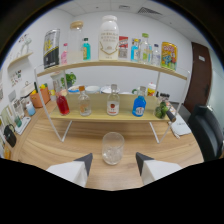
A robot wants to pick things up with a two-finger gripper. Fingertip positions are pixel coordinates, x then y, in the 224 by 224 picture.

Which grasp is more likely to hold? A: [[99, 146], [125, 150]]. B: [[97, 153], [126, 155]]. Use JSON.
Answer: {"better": "A", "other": "slips"}

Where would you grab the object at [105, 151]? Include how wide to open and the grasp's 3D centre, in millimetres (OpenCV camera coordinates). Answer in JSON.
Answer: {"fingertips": [[99, 144], [126, 146]], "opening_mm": 82, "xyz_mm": [3, 99, 251]}

